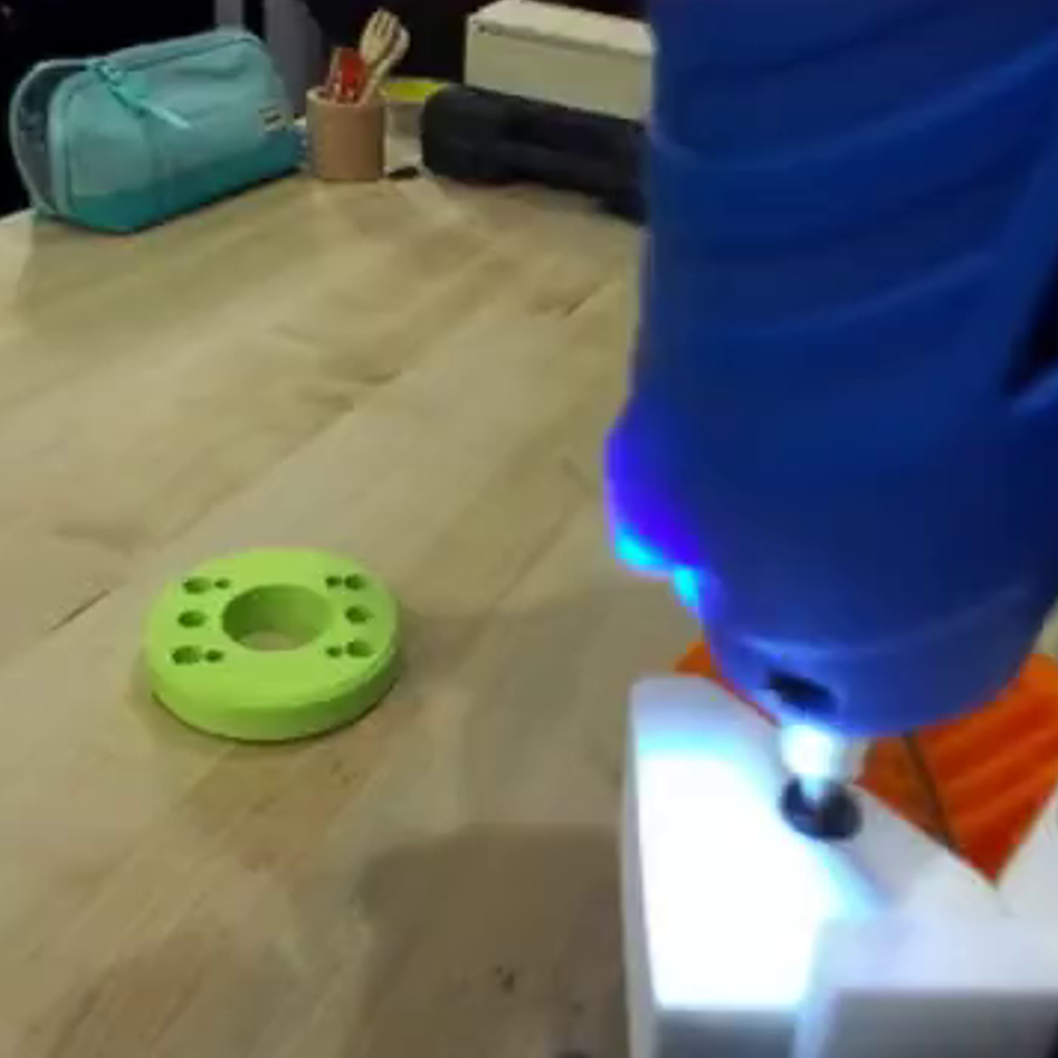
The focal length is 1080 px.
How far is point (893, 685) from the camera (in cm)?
12.8
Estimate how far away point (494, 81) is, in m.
0.901
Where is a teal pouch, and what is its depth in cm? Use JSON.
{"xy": [153, 126], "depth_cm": 71.9}
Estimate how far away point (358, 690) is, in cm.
37.3
